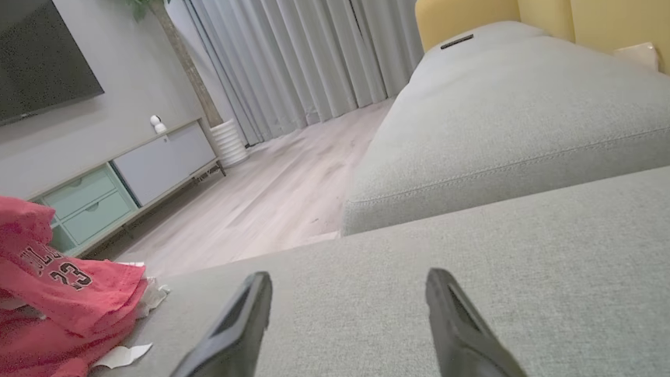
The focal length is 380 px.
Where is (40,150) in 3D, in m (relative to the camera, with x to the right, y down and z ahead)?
(-1.739, -0.223, 2.324)

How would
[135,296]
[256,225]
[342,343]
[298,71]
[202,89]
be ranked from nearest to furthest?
[342,343], [135,296], [256,225], [202,89], [298,71]

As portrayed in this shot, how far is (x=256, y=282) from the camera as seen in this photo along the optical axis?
101mm

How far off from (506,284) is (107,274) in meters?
0.406

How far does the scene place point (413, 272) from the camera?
0.283 metres

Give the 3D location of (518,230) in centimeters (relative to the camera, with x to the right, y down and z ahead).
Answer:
(14.1, 3.2, 28.9)

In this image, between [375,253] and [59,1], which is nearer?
[375,253]

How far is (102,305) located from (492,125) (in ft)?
1.873

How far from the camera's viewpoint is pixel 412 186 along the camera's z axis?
58.3cm

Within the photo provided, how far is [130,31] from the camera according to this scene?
3255 millimetres

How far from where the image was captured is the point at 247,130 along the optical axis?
14.093 ft

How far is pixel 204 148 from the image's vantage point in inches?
122.92

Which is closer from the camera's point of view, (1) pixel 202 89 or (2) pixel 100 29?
(2) pixel 100 29

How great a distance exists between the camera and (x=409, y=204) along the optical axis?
0.576 metres

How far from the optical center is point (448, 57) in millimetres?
1553

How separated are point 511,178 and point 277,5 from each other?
3.664 metres

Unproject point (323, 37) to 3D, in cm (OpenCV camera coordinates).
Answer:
(-10.0, -135.4, 374.8)

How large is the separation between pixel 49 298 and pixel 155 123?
10.365 feet

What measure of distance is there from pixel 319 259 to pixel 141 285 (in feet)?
0.660

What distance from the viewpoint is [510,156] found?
536 mm

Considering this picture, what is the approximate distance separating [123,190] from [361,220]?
7.134 ft

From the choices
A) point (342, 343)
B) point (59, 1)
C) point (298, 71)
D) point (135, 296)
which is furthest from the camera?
point (298, 71)

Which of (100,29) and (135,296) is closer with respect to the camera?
(135,296)
